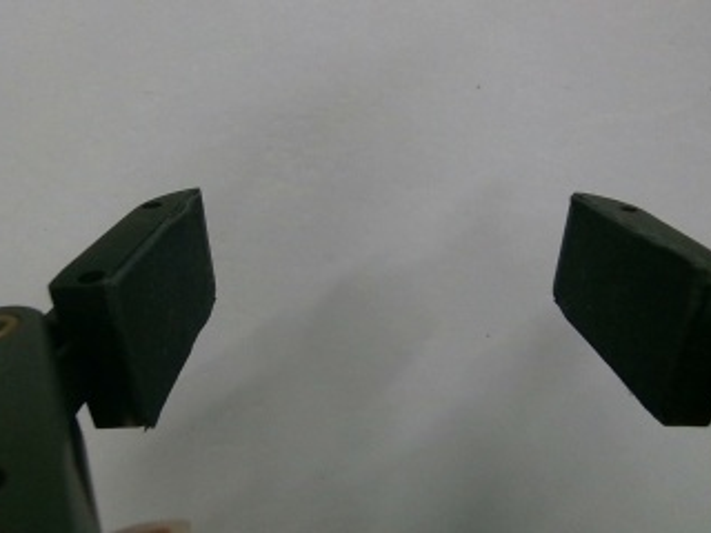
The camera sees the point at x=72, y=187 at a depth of 140mm.
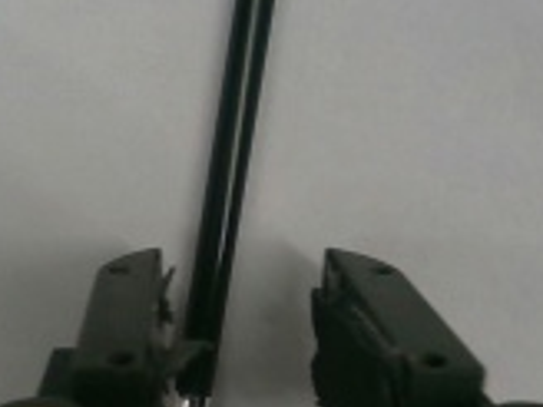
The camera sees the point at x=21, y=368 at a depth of 108mm.
